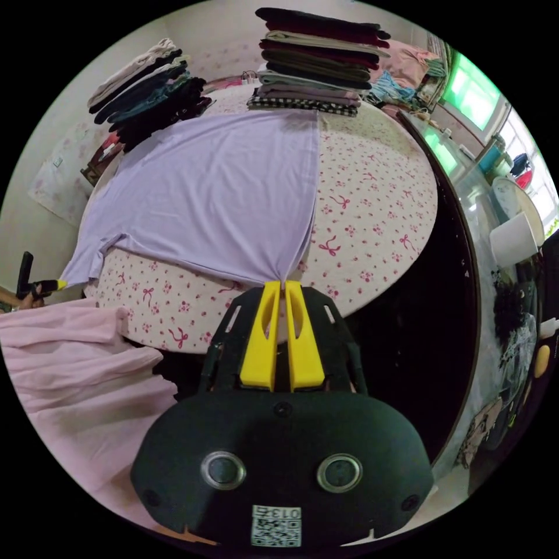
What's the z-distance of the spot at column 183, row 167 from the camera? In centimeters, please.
I'd say 33.1 centimeters.

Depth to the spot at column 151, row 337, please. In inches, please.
The spot at column 151, row 337 sits about 9.3 inches away.

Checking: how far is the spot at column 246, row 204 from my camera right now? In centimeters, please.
28.5 centimeters or so.

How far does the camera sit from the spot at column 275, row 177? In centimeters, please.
Approximately 30.1 centimeters.

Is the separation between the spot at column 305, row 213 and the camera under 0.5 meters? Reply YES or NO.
YES

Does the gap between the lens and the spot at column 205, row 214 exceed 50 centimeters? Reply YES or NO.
NO

